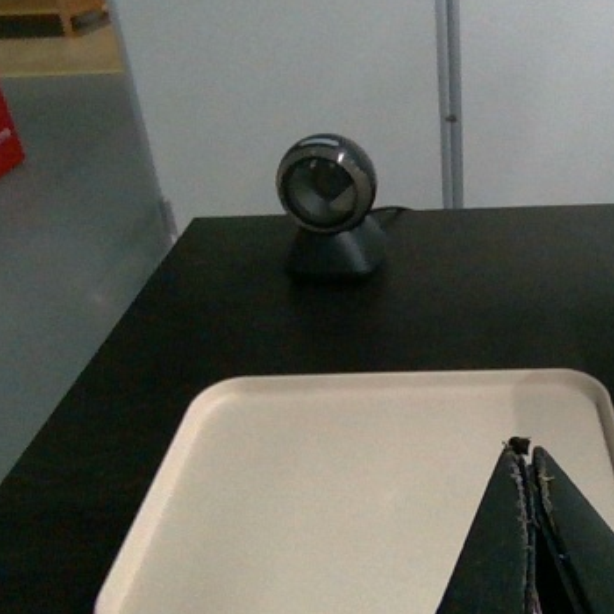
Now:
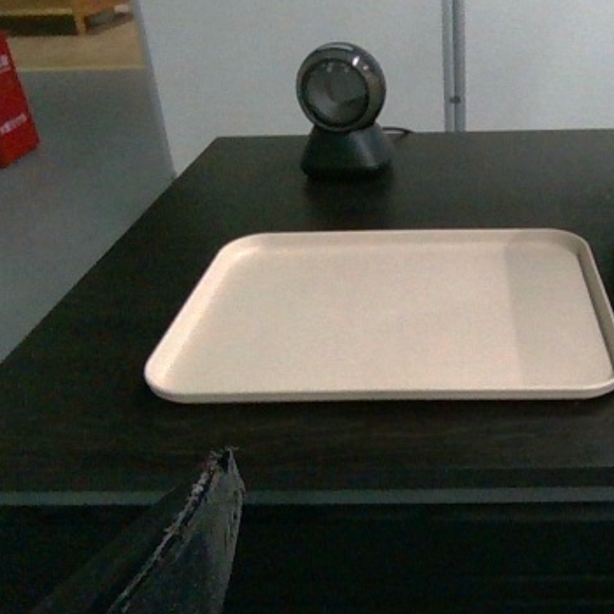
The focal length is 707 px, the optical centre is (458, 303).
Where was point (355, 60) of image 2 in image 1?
[340, 156]
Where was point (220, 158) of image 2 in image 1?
[196, 250]
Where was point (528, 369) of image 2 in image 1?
hidden
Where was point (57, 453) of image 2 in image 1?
out of view
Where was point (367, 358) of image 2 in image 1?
[358, 574]
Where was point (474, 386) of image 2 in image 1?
out of view
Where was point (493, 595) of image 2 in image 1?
out of view
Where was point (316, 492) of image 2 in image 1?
out of view
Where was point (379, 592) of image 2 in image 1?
out of view
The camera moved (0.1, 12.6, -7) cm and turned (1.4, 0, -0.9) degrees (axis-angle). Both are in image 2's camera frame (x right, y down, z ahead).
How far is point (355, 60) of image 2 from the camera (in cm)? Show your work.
Match in image 1: (340, 156)
Lens distortion: small
With the camera's turn undone = (340, 156) rotated by (-1.4, 0, 0.9) degrees = (343, 172)
Parallax in y = 172 - 60 = 112 px
Pixels from centre = 172 - 303 = -131 px
Depth = (focal length × move down - pixels from centre × move ahead) / parallax = (707 × 12.6 - (-131) × (-7)) / 112 = (8908.2 - 917) / 112 = 7991.2 / 112 = 71.3 cm
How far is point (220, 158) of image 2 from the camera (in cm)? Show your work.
Match in image 1: (196, 250)
Lens distortion: small
With the camera's turn undone = (196, 250) rotated by (-1.4, 0, 0.9) degrees = (197, 263)
Parallax in y = 263 - 158 = 105 px
Pixels from centre = 263 - 303 = -40 px
Depth = (focal length × move down - pixels from centre × move ahead) / parallax = (707 × 12.6 - (-40) × (-7)) / 105 = (8908.2 - 280) / 105 = 8628.2 / 105 = 82.2 cm
